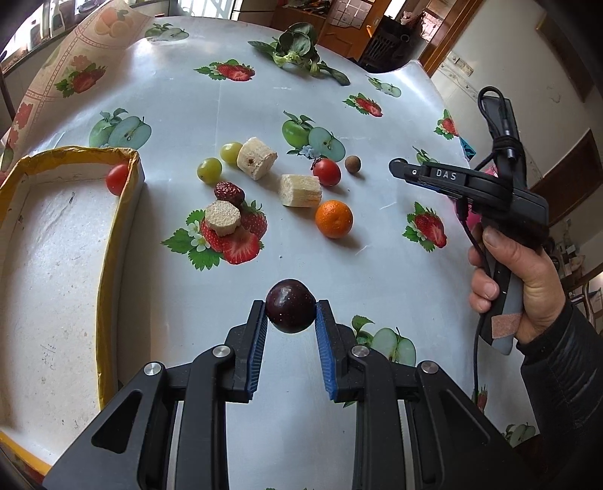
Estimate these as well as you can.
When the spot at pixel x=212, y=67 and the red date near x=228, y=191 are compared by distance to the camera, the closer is the red date near x=228, y=191.
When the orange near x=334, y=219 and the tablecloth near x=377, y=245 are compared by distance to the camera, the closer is the orange.
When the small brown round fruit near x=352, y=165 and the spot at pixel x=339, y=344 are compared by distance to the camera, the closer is the spot at pixel x=339, y=344.
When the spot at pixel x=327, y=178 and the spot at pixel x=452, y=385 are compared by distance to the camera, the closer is the spot at pixel x=452, y=385.
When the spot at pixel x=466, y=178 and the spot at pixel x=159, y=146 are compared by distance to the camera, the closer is the spot at pixel x=466, y=178.
